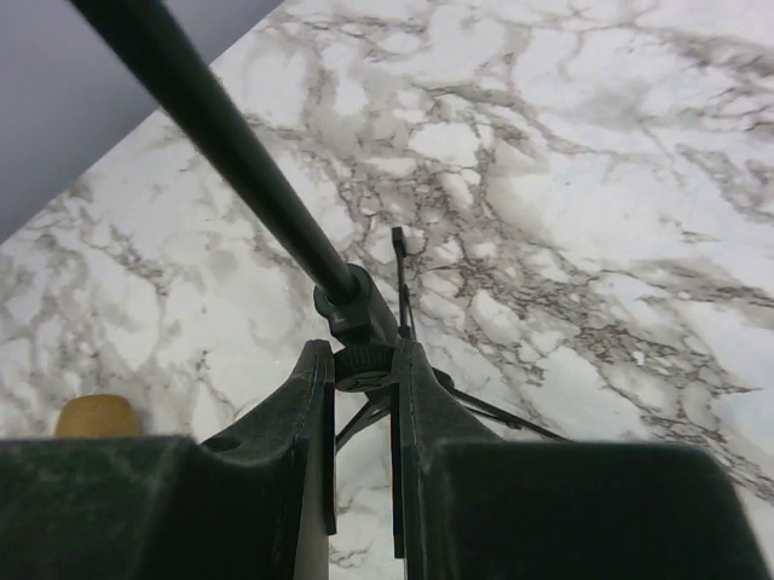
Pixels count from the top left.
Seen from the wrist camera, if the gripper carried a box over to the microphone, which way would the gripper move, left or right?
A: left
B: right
A

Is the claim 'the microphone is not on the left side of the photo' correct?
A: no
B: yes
A

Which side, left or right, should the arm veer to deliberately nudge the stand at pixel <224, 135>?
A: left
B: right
A

